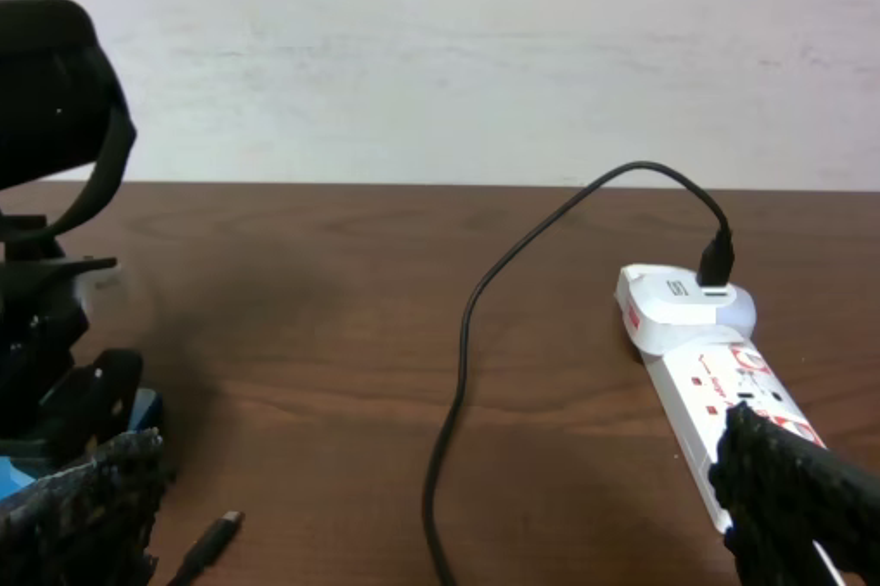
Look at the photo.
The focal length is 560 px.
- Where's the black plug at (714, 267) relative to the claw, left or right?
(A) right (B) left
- (A)
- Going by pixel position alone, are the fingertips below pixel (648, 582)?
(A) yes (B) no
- (B)
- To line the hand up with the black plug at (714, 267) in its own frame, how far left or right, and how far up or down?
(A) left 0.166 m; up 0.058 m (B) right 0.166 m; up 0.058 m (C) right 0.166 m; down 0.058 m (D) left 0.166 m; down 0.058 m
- (C)
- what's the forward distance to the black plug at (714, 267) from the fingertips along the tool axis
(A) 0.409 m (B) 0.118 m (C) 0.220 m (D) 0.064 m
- (C)
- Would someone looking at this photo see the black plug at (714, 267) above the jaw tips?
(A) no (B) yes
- (B)
